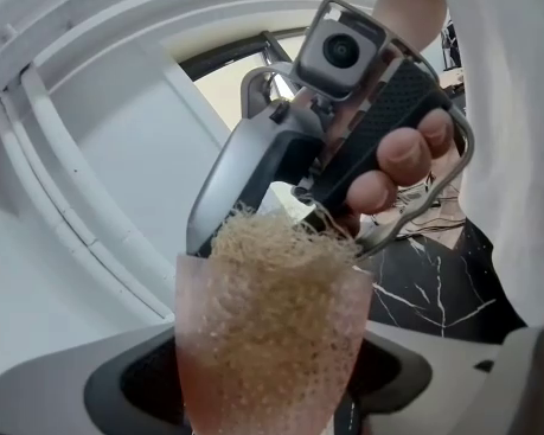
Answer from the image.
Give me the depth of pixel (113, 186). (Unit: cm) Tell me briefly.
Roughly 62.9 cm.
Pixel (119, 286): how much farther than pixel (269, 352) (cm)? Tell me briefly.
Just about 43.9 cm.
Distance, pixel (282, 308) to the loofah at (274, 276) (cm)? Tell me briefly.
Straight line: 1.5 cm.
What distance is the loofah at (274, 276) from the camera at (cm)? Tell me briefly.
That's 6.6 cm.
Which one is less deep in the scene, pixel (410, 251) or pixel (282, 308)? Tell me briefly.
Going with pixel (282, 308).
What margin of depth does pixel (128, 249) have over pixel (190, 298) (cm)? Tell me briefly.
Roughly 45.1 cm farther from the camera.
